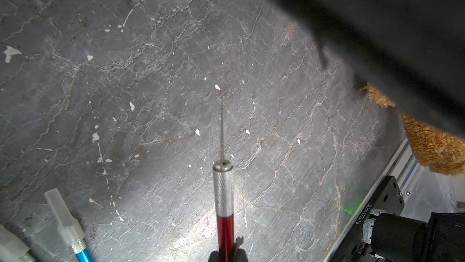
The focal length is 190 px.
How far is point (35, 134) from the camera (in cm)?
13.5
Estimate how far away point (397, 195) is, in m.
0.331
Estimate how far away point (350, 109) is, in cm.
29.2
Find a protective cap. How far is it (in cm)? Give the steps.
Location: (70, 229)
Edge pixels: (48, 191), (76, 242)
Apparent span = sqrt((76 - 48)^2 + (242 - 191)^2) = 58 px
Real span ≈ 3.9 cm
Distance = focal length * real span / apparent span = 190 * 3.9 / 58 = 12.8 cm
